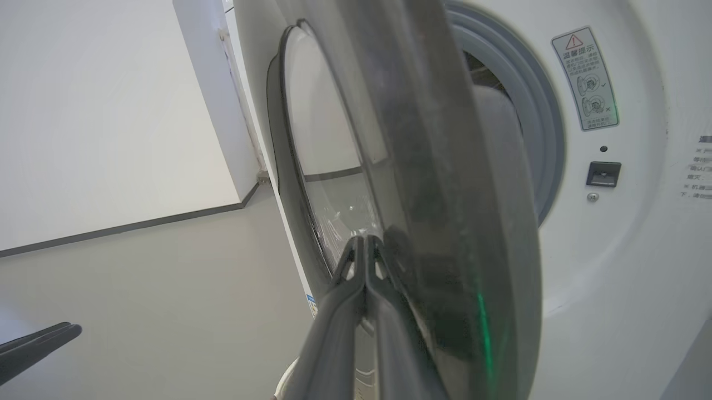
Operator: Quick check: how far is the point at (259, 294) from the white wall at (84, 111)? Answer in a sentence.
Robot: In the real scene, the point at (259, 294) and the white wall at (84, 111) are separated by 145.2 centimeters, point to point.
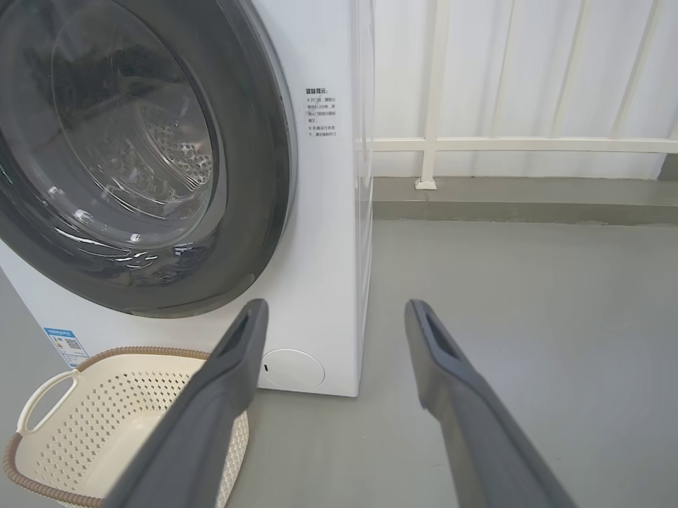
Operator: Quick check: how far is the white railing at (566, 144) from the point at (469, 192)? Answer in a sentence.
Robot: In the real scene, the white railing at (566, 144) and the point at (469, 192) are separated by 30.9 centimeters, point to point.
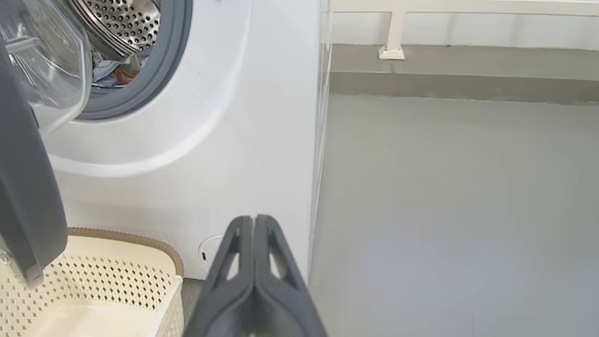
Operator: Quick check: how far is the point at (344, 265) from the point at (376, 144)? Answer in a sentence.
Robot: In the real scene, the point at (344, 265) and the point at (376, 144) are separated by 38.2 centimeters, point to point.
